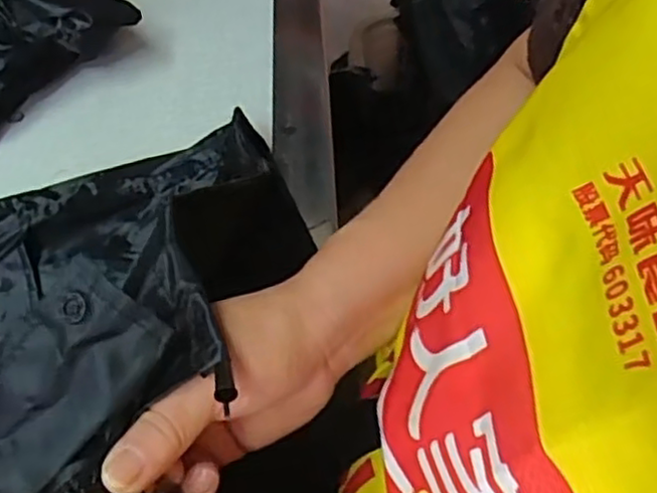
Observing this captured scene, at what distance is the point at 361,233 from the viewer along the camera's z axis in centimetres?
33.1

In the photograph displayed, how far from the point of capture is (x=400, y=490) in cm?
26.1

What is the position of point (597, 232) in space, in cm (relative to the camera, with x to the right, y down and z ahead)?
(7.8, -0.5, 22.1)

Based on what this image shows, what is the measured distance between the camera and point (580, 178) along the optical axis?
9.05 inches

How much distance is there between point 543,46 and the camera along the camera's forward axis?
0.350m

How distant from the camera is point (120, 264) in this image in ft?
1.648

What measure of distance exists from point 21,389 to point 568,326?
192 millimetres

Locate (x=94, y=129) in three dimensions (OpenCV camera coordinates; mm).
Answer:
(-209, -104, 585)

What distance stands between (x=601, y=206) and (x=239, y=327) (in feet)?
0.451

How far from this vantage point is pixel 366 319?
31.4cm

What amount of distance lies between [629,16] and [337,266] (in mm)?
150

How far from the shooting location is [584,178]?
0.229 m

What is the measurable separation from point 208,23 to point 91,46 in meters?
0.132

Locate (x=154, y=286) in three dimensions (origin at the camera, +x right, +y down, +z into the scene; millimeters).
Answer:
(-72, 16, 283)

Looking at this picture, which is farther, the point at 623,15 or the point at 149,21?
the point at 149,21

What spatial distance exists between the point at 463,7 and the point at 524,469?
1281 mm

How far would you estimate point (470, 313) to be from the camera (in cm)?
25.1

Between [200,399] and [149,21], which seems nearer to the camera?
[200,399]

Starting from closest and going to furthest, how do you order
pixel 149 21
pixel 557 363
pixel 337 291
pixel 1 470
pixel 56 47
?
pixel 557 363, pixel 1 470, pixel 337 291, pixel 56 47, pixel 149 21

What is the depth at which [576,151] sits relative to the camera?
234 mm

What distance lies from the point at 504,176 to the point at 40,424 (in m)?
0.194

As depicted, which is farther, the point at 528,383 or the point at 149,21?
the point at 149,21

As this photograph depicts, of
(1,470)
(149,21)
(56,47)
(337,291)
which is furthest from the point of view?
(149,21)
